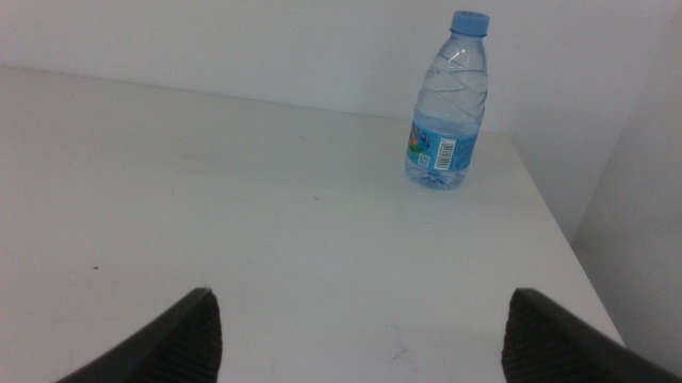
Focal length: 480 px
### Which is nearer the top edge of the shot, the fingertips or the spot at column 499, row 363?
the fingertips

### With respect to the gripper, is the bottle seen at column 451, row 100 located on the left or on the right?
right

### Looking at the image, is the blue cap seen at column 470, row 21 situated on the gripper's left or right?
right

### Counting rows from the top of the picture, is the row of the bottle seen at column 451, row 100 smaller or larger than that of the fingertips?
smaller

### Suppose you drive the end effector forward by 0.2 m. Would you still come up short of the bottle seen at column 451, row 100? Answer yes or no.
yes

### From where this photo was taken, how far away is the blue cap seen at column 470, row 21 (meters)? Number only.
0.420

